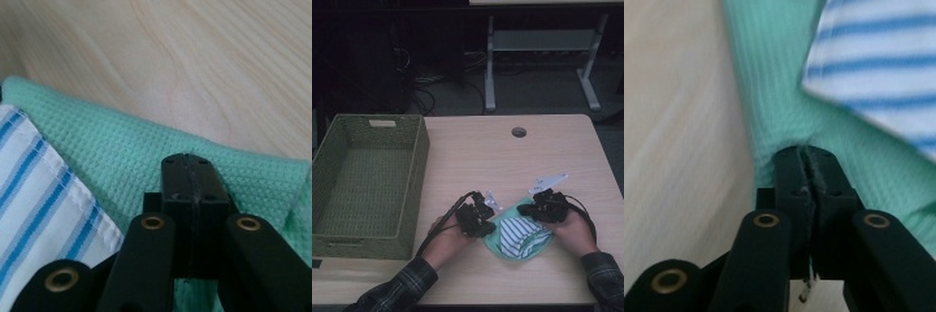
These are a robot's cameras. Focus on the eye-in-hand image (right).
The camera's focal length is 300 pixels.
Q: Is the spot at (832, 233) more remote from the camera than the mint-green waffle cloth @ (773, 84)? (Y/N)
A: N.
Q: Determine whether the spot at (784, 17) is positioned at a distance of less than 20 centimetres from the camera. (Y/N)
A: Y.
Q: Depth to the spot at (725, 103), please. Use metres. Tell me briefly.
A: In camera coordinates, the spot at (725, 103) has a depth of 0.123 metres.
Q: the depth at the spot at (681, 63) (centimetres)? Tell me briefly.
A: The camera is separated from the spot at (681, 63) by 12.7 centimetres.
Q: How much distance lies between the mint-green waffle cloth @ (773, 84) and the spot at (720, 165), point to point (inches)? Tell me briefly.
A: Between the mint-green waffle cloth @ (773, 84) and the spot at (720, 165), the distance is 1.5 inches.
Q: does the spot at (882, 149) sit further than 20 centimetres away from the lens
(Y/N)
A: N.
